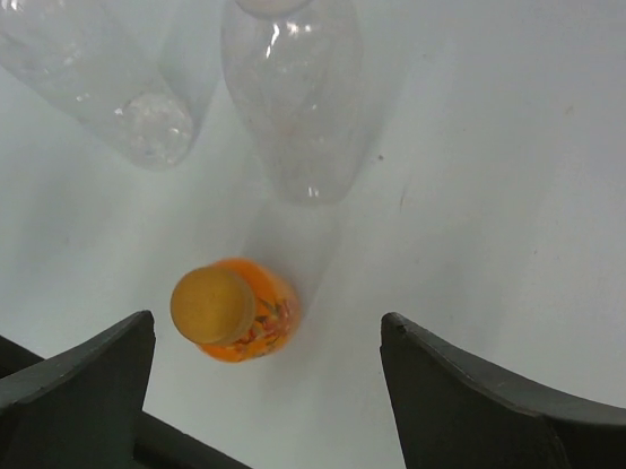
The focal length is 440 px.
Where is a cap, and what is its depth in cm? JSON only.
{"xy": [212, 307], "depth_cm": 21.5}
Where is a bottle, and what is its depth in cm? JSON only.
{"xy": [64, 48], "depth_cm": 22.1}
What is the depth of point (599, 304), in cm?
29.1
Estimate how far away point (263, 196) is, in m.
0.343
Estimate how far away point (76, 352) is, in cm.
10.7
